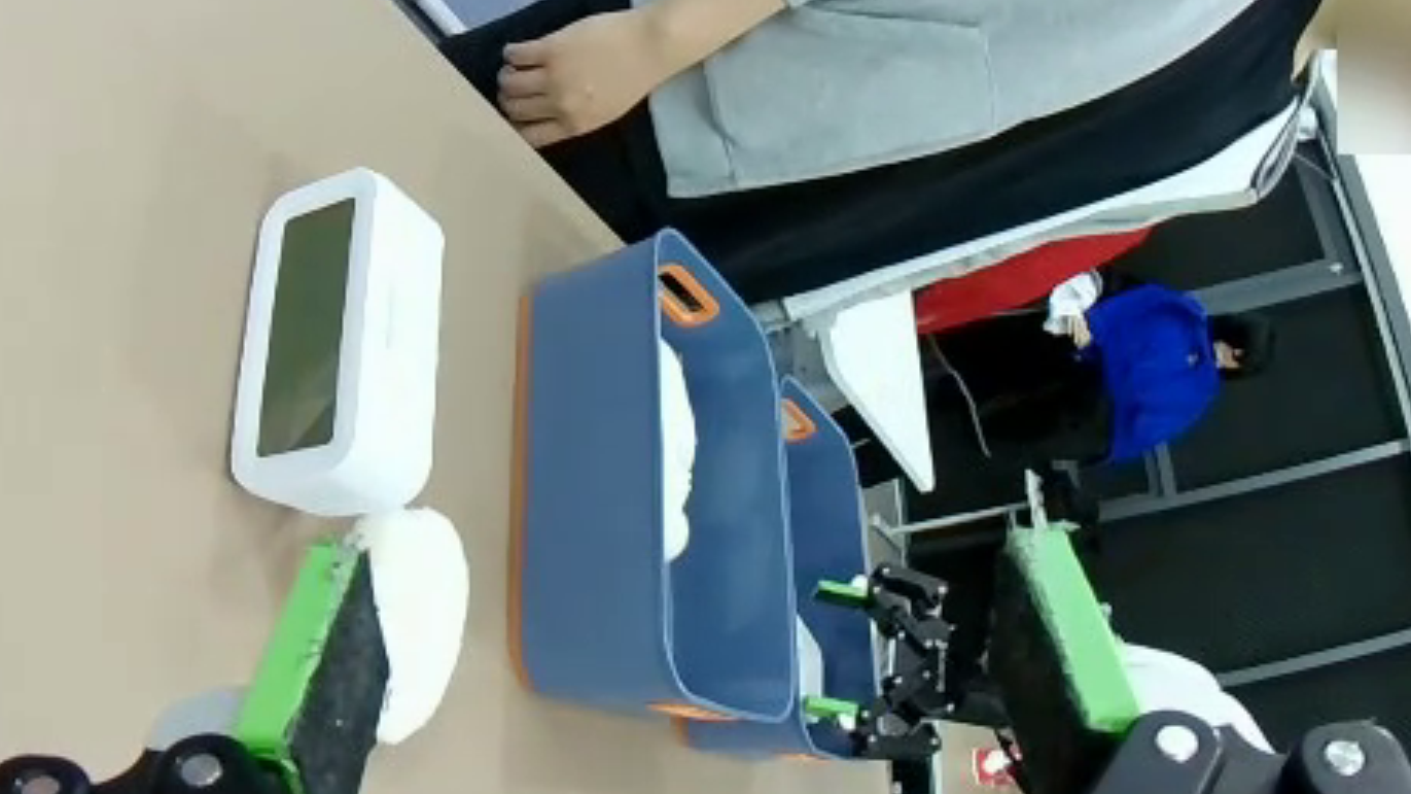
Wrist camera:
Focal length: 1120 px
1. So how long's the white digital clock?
Approximately 13.9 centimetres
